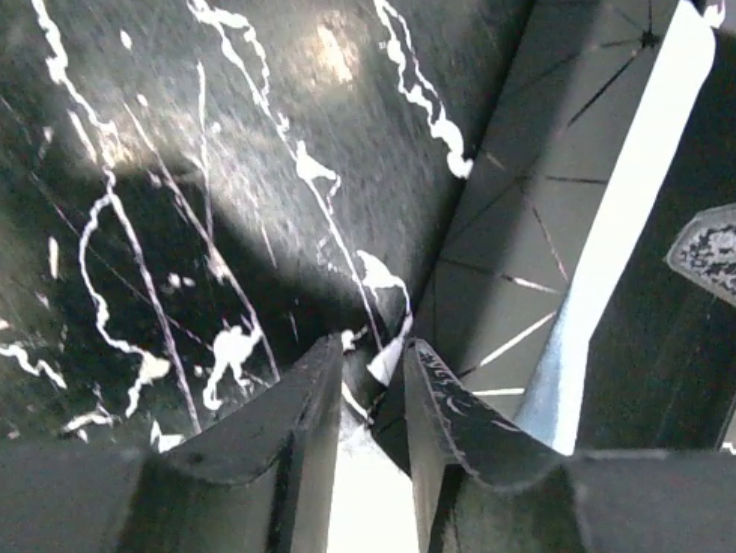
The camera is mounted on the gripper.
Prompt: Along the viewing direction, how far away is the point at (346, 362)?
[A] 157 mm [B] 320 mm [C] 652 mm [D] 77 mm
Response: [A]

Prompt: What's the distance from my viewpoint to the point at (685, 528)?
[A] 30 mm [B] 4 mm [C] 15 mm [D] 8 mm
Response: [A]

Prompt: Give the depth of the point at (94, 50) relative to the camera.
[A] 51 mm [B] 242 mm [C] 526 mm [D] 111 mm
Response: [D]

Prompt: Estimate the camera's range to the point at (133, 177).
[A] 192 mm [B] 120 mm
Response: [B]

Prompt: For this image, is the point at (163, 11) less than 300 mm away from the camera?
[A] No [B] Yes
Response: [B]

